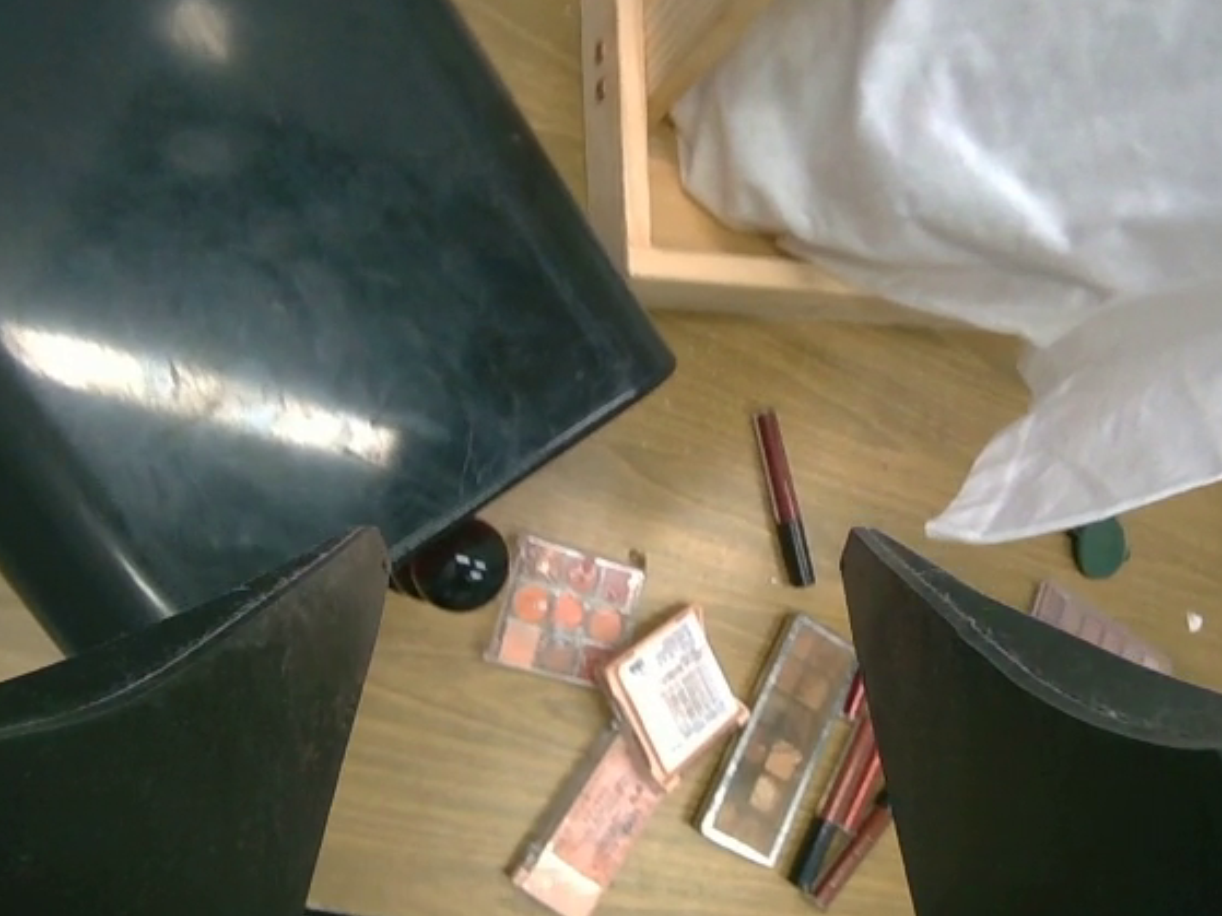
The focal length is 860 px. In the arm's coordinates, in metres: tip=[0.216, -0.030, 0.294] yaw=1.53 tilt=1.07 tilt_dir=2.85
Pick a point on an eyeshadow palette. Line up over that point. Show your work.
Eyeshadow palette: at (766, 774)
Going straight down, the gripper lands at: (457, 556)
Error right in the picture ≈ 0.204 m
Error up in the picture ≈ -0.116 m
Picture right, in the arm's axes = (cos(yaw), sin(yaw)) = (cos(1.53), sin(1.53)) = (0.041, 0.999)
Picture up, in the arm's axes = (-sin(yaw), cos(yaw)) = (-0.999, 0.041)
Move = error right × picture right + error up × picture up = 0.204 × (0.041, 0.999) + (-0.116) × (-0.999, 0.041) = (0.124, 0.199) m
New position = tip + move = (0.216, -0.030) + (0.124, 0.199) = (0.340, 0.169) m
Distance to move = √(0.124² + 0.199²) = 0.234 m
Lined up before moving (within 0.02 m)? 0.234 ≥ 0.02, so no
